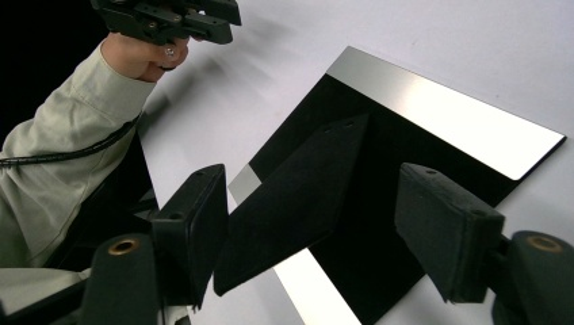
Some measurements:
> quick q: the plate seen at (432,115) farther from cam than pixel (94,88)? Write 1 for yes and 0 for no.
0
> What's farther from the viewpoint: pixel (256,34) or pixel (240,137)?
pixel (256,34)
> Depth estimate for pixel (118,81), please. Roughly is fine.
339 mm
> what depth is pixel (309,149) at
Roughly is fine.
190 mm
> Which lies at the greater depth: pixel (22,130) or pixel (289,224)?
pixel (22,130)
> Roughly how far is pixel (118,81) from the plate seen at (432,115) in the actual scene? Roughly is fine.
333 mm
